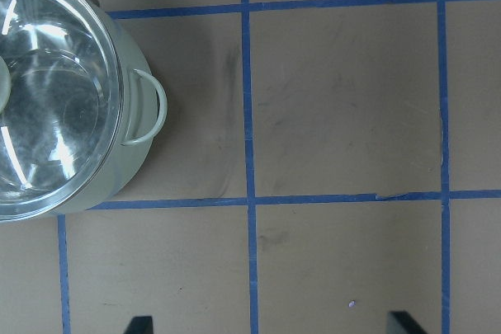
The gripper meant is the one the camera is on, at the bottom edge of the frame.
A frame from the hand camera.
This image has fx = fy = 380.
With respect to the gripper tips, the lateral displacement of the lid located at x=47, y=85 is 8.6 inches to the left.
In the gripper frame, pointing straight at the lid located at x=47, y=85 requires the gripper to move up.
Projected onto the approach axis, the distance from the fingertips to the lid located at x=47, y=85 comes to 10.3 inches.
